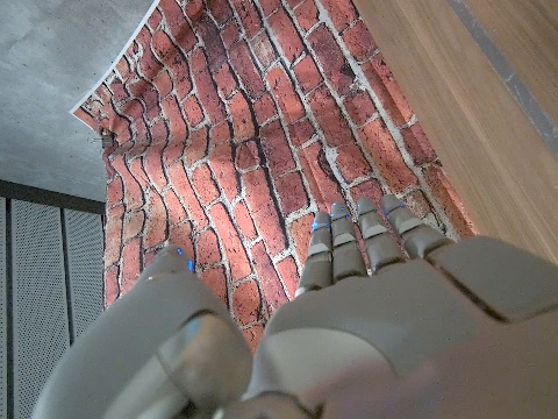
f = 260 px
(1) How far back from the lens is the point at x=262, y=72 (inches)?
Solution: 29.1 in.
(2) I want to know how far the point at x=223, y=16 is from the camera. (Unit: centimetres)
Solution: 84.8 cm.
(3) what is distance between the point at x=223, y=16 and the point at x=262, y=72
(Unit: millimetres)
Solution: 263 mm.
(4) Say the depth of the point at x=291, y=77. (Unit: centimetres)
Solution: 70.0 cm.
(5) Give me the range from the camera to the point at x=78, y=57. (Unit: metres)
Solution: 0.941 m.
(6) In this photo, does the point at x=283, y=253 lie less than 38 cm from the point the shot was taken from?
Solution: No.
